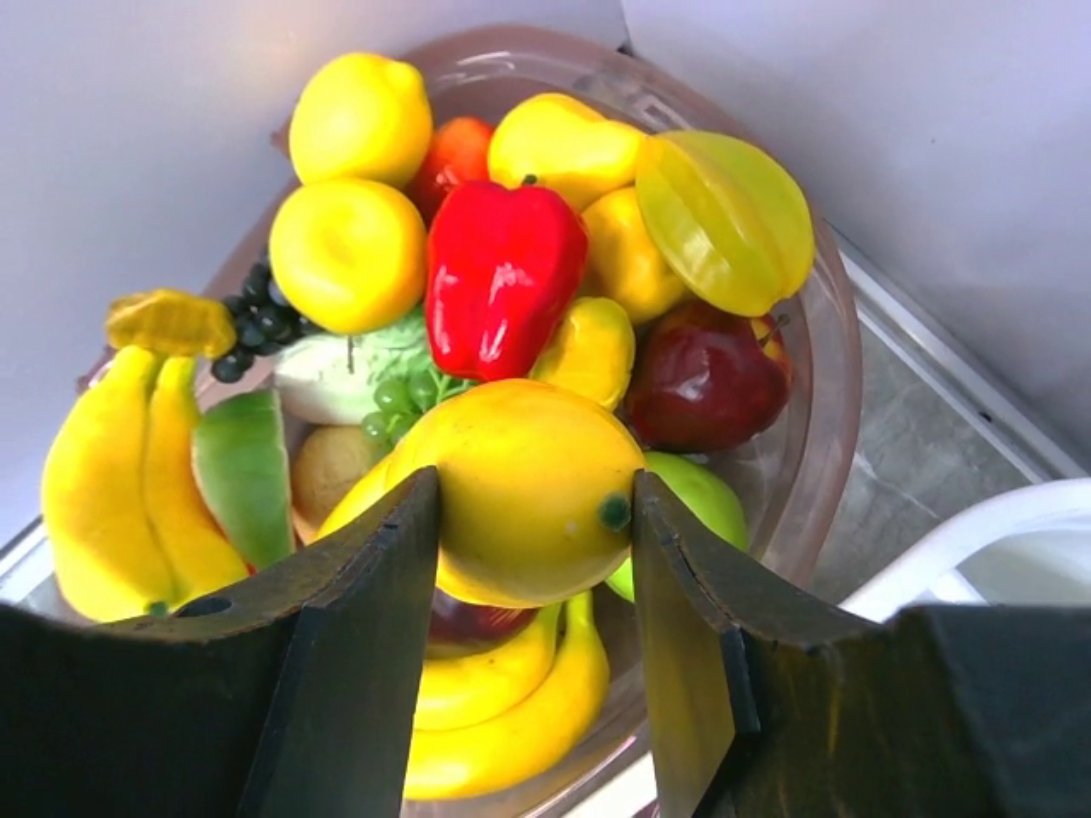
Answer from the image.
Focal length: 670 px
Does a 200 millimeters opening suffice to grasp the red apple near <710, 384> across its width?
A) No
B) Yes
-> B
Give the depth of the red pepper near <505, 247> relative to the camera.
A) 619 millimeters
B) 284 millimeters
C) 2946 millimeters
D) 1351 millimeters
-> B
